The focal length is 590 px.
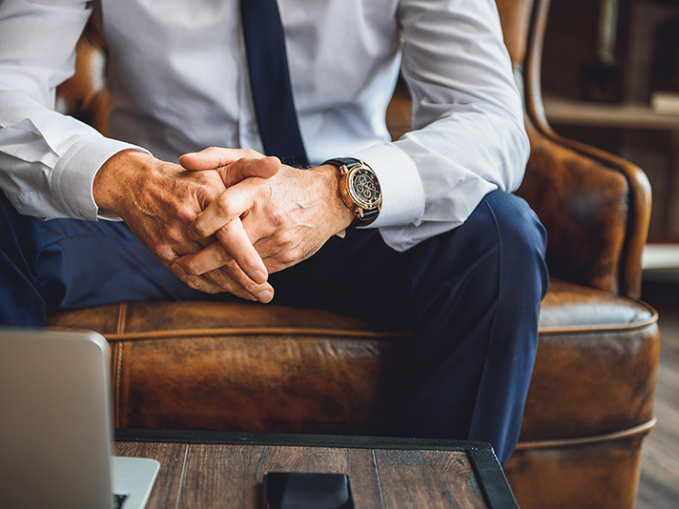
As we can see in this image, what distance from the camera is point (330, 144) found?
3.42ft

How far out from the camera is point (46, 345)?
31cm

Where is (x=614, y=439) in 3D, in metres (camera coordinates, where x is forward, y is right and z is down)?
(0.92, 0.43, 0.29)

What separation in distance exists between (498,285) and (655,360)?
14.5 inches

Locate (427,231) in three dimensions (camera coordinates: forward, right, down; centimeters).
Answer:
(81, 12, -3)

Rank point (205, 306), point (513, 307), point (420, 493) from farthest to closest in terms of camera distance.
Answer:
point (205, 306)
point (513, 307)
point (420, 493)

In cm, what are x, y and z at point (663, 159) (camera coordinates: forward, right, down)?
(228, 126, -37)

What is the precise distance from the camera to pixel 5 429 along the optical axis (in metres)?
0.31

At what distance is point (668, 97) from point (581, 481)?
150cm

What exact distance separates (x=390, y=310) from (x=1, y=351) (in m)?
0.63

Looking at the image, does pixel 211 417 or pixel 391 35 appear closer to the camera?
pixel 211 417

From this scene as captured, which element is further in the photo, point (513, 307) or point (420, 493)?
point (513, 307)

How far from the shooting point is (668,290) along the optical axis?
7.41ft

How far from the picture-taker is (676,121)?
193 centimetres

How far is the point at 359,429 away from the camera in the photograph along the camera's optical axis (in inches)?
33.5

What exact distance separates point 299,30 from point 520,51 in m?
0.58

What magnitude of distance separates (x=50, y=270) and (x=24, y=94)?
256 millimetres

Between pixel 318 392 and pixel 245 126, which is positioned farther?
pixel 245 126

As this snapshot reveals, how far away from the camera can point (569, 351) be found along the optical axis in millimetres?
861

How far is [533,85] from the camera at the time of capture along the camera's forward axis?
4.30ft

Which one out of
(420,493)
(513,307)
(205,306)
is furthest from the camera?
(205,306)

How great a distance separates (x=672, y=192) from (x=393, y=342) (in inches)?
75.9

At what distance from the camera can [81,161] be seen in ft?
2.41
